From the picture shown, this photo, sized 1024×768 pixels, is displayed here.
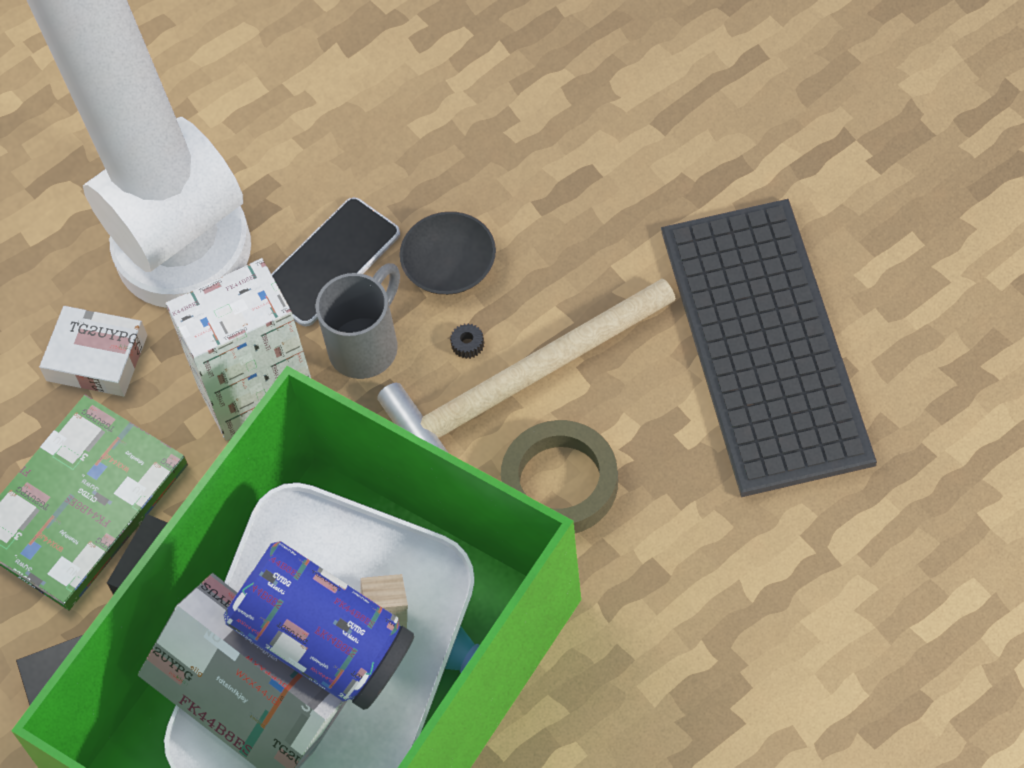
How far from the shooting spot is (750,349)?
224.3 centimetres

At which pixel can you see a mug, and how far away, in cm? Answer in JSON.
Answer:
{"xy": [359, 322], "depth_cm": 230.1}

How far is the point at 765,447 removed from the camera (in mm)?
2192

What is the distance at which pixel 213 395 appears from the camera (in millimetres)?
2175

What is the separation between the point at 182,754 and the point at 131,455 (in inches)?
12.92

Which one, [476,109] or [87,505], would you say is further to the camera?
[476,109]

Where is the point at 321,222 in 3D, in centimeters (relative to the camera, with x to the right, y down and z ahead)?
(-19.2, -16.3, 236.5)

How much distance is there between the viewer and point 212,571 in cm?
214.2

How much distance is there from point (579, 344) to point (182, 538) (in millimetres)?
441

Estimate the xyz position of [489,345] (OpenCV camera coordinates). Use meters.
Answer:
(-0.022, -0.037, 2.284)

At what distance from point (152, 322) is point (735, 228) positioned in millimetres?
582

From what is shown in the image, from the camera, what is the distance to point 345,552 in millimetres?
2090

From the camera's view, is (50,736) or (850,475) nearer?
(50,736)

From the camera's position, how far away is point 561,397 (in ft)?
7.38

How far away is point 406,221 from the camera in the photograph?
2359 mm

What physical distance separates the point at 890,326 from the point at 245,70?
727mm

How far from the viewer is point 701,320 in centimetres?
226.2

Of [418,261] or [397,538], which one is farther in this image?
[418,261]
